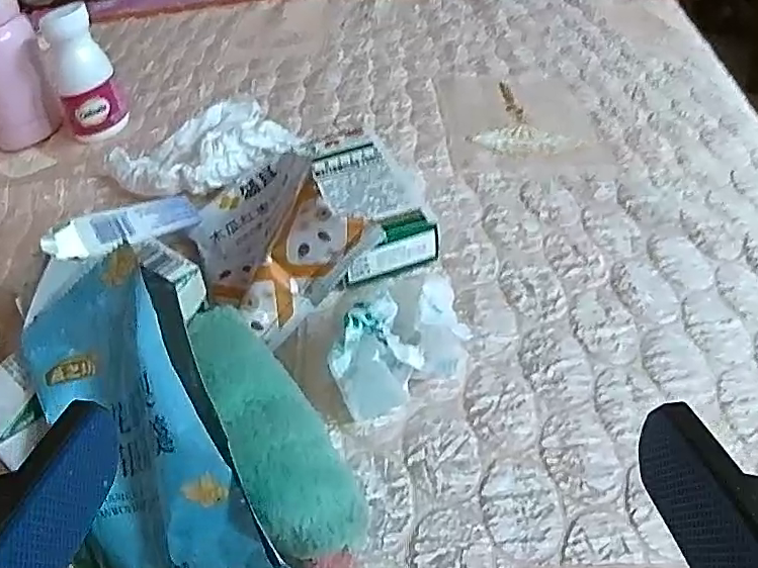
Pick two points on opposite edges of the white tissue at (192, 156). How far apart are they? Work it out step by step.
True size ≈ 10.7 cm
Edges: (123, 187), (272, 121)
Size in the image = sqrt((272 - 123)^2 + (187 - 121)^2) = 163 px
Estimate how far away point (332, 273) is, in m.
0.269
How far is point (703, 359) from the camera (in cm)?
24.7
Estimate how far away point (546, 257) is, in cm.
31.2
